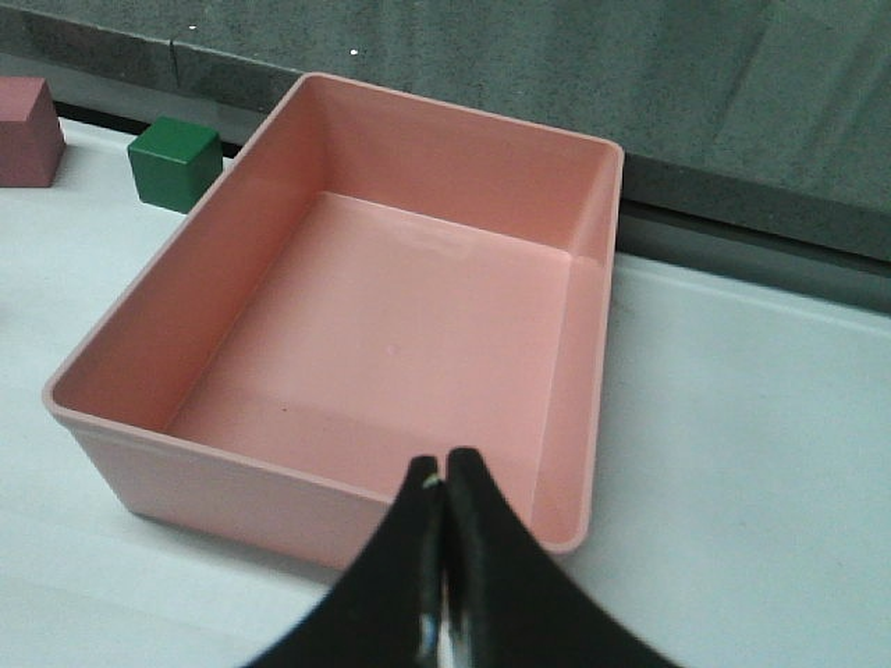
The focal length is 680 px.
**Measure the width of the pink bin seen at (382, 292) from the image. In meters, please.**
0.237 m.

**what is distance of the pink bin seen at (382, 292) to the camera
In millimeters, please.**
487 mm.

